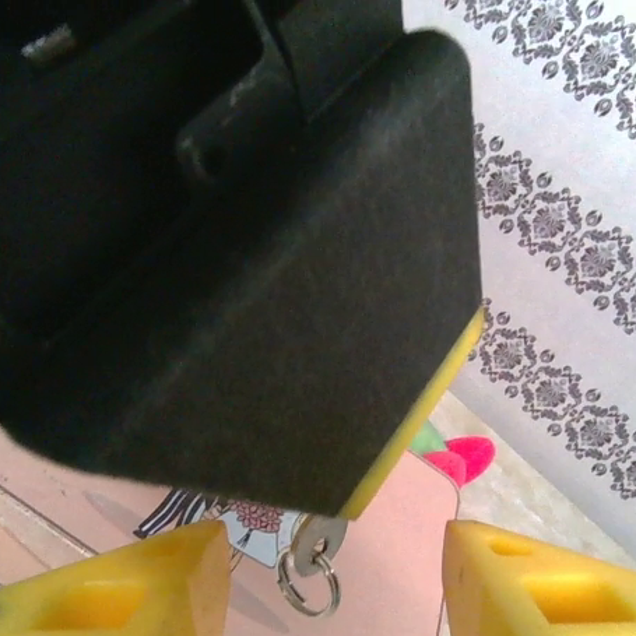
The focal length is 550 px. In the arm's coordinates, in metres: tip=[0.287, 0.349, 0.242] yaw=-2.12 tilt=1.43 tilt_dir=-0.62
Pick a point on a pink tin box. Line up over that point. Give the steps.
Pink tin box: pixel (9, 516)
Where the gripper would land: (338, 547)
Gap right in the picture ≈ -0.067 m
Gap up in the picture ≈ 0.083 m
Picture right, in the arm's axes = (cos(yaw), sin(yaw)) = (cos(-2.12), sin(-2.12)) = (-0.522, -0.853)
Picture up, in the arm's axes = (-sin(yaw), cos(yaw)) = (0.853, -0.522)
Move = gap right × picture right + gap up × picture up = -0.067 × (-0.522, -0.853) + 0.083 × (0.853, -0.522) = (0.106, 0.014) m
Goal = tip + move = (0.287, 0.349) + (0.106, 0.014) = (0.393, 0.363) m
Length of the move = √(0.106² + 0.014²) = 0.107 m
Lined up before the move (within 0.02 m)? 0.107 ≥ 0.02, so no
